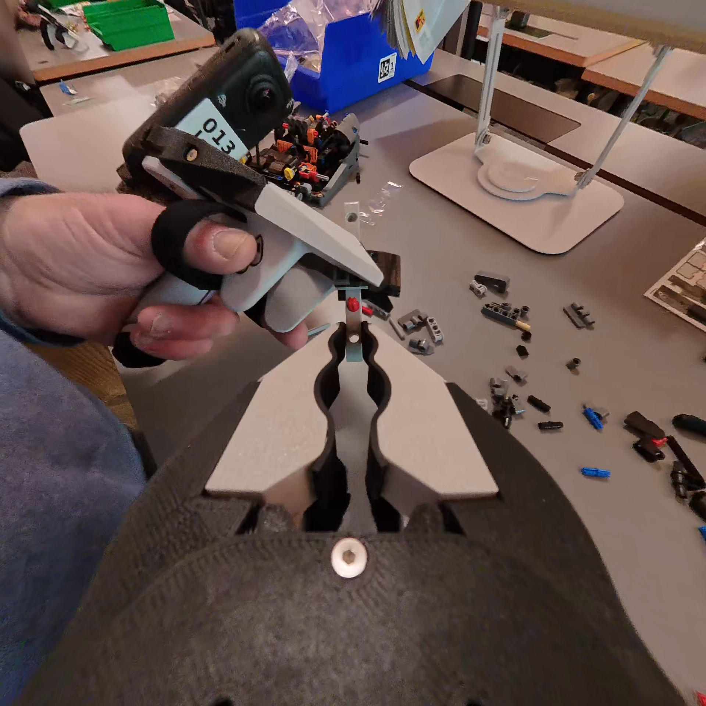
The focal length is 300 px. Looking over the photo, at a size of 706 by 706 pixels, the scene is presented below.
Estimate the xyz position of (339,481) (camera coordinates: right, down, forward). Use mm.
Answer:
(-9, 87, 202)

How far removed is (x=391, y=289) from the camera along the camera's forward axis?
0.143 metres

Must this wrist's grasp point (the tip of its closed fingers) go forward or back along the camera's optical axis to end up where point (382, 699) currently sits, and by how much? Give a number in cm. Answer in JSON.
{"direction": "back", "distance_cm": 11.6}

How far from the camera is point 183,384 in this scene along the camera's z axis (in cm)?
24.0

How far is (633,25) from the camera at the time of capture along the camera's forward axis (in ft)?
0.687

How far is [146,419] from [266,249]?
17.5cm

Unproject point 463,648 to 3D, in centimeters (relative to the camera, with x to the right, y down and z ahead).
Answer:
(1.5, 4.0, 4.0)

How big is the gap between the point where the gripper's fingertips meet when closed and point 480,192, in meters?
0.320

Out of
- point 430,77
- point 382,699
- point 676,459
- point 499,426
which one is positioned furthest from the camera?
point 430,77

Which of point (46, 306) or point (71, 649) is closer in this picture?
point (71, 649)

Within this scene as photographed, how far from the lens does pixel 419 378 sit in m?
0.097

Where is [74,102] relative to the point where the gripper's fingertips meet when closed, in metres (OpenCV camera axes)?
(-1.019, -0.903, 0.933)

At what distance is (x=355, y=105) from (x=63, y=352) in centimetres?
77.6

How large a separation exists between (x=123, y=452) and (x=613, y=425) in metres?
0.341

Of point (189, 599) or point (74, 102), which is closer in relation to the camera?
point (189, 599)

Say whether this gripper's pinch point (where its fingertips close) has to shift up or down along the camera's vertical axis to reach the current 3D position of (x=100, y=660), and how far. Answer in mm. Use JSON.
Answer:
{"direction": "down", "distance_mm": 55}

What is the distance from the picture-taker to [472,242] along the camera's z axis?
1.061ft

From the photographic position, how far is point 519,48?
1397 millimetres

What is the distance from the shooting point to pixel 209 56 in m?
1.316

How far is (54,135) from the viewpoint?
17.55 inches

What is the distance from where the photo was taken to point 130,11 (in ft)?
3.963

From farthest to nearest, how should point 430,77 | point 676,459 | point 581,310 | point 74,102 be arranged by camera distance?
point 74,102 > point 430,77 > point 581,310 > point 676,459

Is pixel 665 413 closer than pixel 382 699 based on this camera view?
No

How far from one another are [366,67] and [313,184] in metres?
0.273

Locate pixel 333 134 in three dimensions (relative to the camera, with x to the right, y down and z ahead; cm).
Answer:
(-2.4, -27.2, 36.8)

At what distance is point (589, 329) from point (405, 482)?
28.5cm

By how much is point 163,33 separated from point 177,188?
189.8cm
